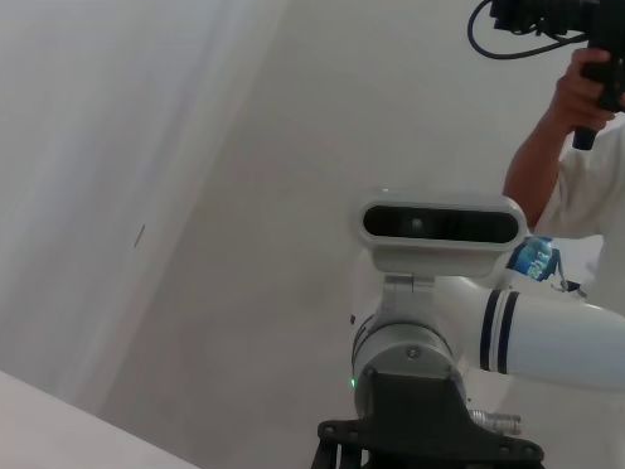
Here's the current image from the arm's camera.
Tell me how far into the scene the point at (388, 115) sits, measured from the camera. Give it in feet. Format: JSON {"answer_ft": 5.6}
Compute the depth of the point at (424, 11) in camera coordinates. Give it in feet. Format: JSON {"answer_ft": 5.6}
i need the depth for the point at (90, 259)
Give it in feet. Format: JSON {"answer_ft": 3.7}
Give me the range from the camera to the point at (267, 91). Give it in feet. Format: JSON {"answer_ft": 5.6}
Quick sanity check: the point at (261, 464) more than 2 feet out from the camera? Format: JSON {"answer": true}
